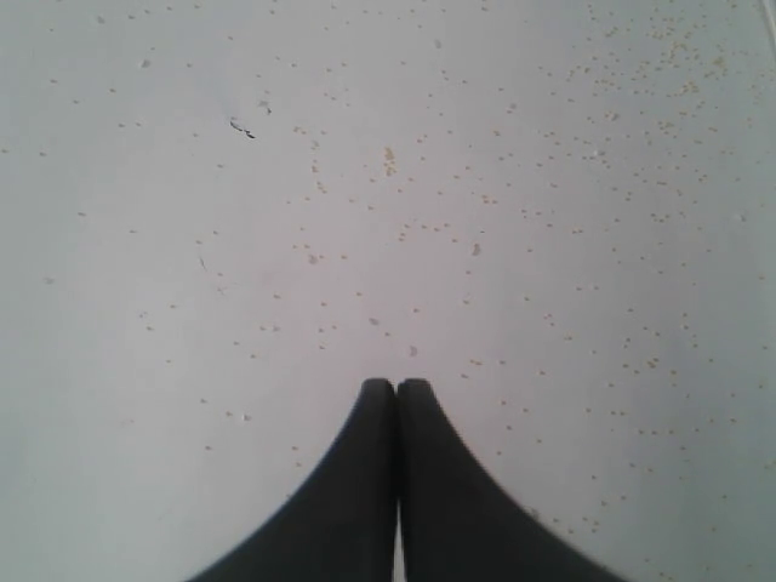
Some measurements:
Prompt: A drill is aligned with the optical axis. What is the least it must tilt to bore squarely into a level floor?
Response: 8°.

